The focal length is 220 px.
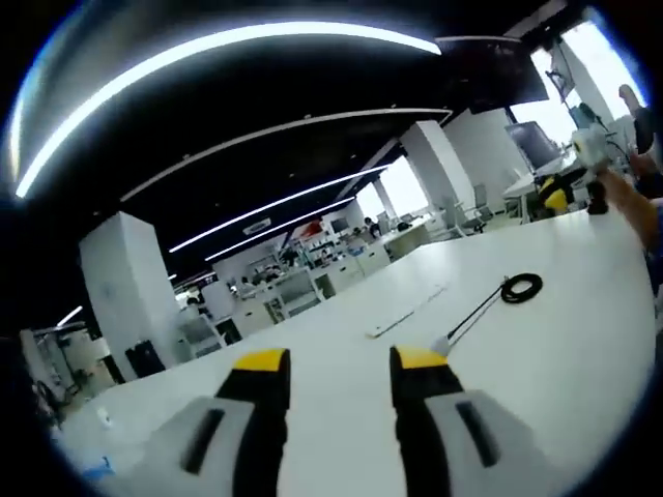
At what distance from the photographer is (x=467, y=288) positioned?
48.9cm

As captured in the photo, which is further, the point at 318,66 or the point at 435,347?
the point at 318,66

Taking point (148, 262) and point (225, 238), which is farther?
point (225, 238)

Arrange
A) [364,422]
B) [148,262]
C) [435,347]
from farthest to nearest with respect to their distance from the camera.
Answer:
1. [148,262]
2. [435,347]
3. [364,422]

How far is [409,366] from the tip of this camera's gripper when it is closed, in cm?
5.8

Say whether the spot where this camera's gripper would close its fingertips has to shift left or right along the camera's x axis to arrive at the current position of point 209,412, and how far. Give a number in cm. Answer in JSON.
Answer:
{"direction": "left", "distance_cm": 3.9}

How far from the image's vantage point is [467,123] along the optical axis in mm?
3676

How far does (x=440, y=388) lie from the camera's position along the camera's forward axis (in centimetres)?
6.1

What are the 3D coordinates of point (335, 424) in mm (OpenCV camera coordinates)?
(0, 269, 252)

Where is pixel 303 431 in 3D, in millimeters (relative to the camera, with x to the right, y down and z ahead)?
(-51, 292, 253)

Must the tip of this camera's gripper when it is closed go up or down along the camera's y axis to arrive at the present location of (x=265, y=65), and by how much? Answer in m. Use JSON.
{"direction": "up", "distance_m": 1.814}

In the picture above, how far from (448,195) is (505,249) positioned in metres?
4.14

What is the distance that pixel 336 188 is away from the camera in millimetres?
5286

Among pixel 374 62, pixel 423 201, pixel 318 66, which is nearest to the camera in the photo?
pixel 318 66

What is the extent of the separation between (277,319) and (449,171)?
4.19 metres

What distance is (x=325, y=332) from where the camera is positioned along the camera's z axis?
0.67 meters

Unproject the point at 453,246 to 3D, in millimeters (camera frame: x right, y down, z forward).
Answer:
(573, -3, 949)

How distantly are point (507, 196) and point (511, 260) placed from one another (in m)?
2.11

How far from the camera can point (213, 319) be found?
2.14 meters

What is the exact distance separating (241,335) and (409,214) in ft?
13.81

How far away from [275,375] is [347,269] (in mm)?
2524

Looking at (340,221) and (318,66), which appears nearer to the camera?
(318,66)

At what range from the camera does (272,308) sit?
235.4cm

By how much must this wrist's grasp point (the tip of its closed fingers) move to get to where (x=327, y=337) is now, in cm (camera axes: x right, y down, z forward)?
(-1.9, 22.1, 50.1)

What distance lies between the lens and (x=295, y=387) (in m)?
0.40

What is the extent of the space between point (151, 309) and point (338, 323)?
2.66 m

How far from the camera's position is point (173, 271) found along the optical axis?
4.25 metres
